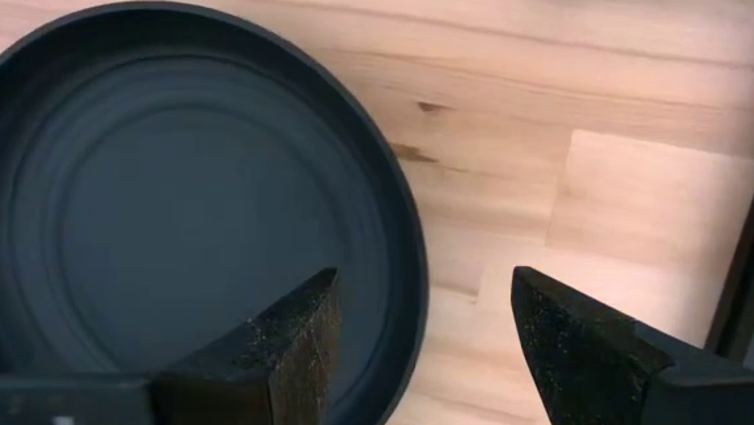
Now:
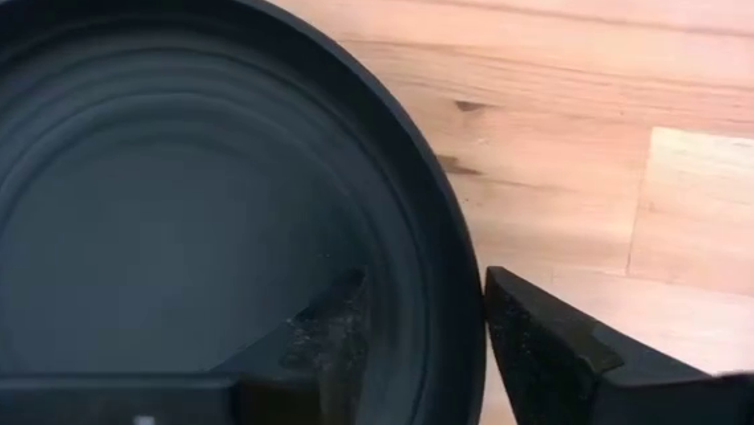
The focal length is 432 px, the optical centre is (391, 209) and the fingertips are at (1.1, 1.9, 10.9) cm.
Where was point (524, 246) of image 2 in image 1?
[467, 220]
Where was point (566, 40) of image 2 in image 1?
[511, 55]
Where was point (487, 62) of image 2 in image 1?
[446, 72]
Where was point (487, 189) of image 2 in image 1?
[441, 174]
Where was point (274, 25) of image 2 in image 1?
[264, 43]
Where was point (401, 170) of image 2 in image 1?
[372, 160]
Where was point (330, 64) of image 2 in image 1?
[312, 76]
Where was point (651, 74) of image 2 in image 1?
[575, 86]
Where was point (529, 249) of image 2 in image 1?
[471, 222]
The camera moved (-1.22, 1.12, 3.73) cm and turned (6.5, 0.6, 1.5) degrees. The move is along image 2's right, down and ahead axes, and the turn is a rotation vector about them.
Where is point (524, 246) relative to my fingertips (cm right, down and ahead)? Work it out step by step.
Same point in image 1: (467, 220)
Lens distortion: small
Without the rotation = (467, 220) rotated by (-6.5, -0.6, -1.5) degrees = (464, 267)
Parallax in x = 464 − 524 = -60 px
Pixels from centre = 464 − 391 = 73 px
Depth = (focal length × move right − pixels from centre × move ahead) ÷ parallax = (432 × (-1.22) − 73 × 3.73) ÷ (-60) = (-527.04 − 272.29) ÷ (-60) = -799.33 ÷ (-60) = 13.3 cm
Right of the camera = (x − centre x) × depth ÷ focal length = (524 − 391) × 13.3 ÷ 432 = 4.1 cm
Down from the camera = (y − centre y) × depth ÷ focal length = (246 − 209) × 13.3 ÷ 432 = 1.1 cm
From the fingertips = (right, down, depth) − fingertips = (4.1, 1.1, 13.3) − (1.1, 1.9, 10.9) = (3.0, -0.8, 2.4) cm
Is that point where the fingertips would close? no
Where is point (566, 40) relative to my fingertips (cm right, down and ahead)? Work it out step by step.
Same point in image 1: (511, 55)
Lens distortion: small
Without the rotation = (511, 55) rotated by (-6.5, -0.6, -1.5) degrees = (499, 106)
Parallax in x = 499 − 566 = -67 px
Pixels from centre = 499 − 391 = 108 px
Depth = (focal length × move right − pixels from centre × move ahead) ÷ parallax = (432 × (-1.22) − 108 × 3.73) ÷ (-67) = (-527.04 − 402.84) ÷ (-67) = -929.88 ÷ (-67) = 13.9 cm
Right of the camera = (x − centre x) × depth ÷ focal length = (566 − 391) × 13.9 ÷ 432 = 5.6 cm
Down from the camera = (y − centre y) × depth ÷ focal length = (40 − 209) × 13.9 ÷ 432 = -5.4 cm
From the fingertips = (right, down, depth) − fingertips = (5.6, -5.4, 13.9) − (1.1, 1.9, 10.9) = (4.5, -7.3, 3.0) cm
Is that point where the fingertips would close? no
